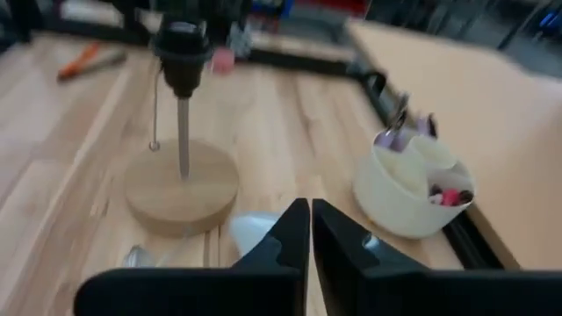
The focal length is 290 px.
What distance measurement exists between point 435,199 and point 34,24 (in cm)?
78.1

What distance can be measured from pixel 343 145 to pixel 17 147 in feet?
1.628

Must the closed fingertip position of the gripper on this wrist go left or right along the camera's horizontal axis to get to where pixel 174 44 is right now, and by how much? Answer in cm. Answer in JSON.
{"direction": "left", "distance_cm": 9.8}

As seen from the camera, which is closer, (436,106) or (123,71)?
(123,71)

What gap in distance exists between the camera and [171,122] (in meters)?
0.472

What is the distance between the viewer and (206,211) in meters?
0.342

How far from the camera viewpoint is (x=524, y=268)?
415 millimetres

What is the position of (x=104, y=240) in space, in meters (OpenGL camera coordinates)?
(-0.202, -0.092, -0.319)

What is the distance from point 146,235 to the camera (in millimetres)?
333

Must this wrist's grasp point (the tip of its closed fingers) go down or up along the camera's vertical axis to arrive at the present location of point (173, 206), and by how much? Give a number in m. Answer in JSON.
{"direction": "down", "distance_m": 0.038}

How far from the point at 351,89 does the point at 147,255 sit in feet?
1.860

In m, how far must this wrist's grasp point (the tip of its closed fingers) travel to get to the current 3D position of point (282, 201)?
0.307

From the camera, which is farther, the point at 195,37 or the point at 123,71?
the point at 123,71

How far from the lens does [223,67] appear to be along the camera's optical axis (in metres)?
0.598

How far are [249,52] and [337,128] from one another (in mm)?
285

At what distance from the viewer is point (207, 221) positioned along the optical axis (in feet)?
1.124

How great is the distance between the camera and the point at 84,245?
0.311 meters

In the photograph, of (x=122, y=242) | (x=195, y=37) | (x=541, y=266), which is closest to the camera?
(x=195, y=37)

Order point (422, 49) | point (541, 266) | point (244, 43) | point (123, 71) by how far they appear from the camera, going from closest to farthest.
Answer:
point (541, 266) < point (123, 71) < point (244, 43) < point (422, 49)

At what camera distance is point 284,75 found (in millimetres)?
664

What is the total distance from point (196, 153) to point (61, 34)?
450mm

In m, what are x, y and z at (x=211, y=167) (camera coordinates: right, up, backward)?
(-0.098, -0.012, -0.387)

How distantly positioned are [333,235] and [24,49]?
2.296 feet

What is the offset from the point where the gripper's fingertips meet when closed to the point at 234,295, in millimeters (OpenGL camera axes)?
(-17, 1, 74)

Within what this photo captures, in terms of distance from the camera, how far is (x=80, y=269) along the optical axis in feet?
0.962

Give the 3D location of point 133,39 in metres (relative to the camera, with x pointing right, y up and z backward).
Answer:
(-0.320, 0.255, -0.599)

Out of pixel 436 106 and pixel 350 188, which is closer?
pixel 350 188
